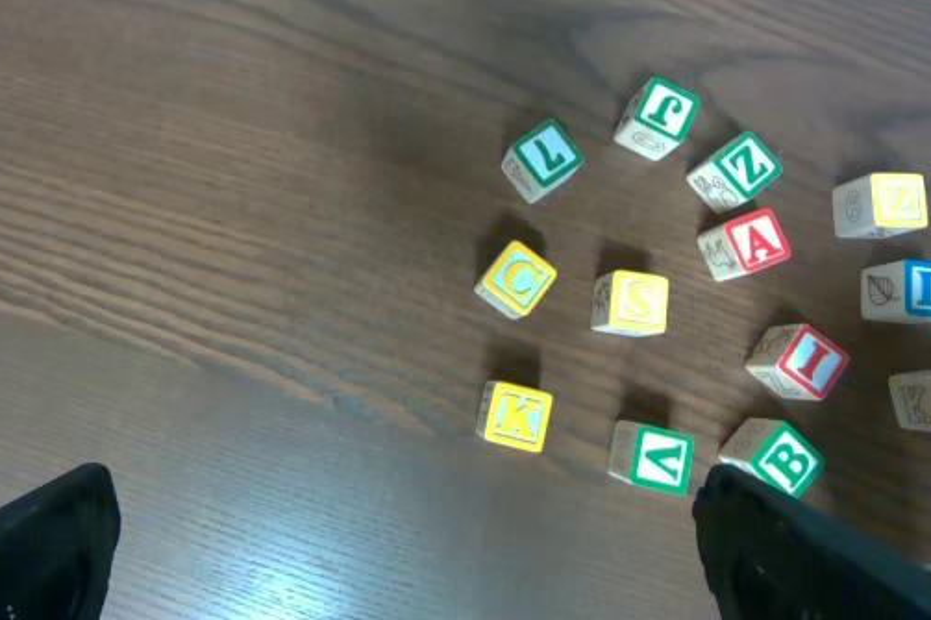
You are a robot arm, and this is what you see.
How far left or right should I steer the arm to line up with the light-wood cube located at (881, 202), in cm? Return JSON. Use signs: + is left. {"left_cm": -26.3}
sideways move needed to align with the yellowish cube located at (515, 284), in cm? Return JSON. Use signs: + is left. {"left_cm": -5.9}
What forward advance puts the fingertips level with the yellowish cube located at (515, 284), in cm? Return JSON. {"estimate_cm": 21.2}
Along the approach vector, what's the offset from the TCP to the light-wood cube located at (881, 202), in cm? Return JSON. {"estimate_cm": 24.3}
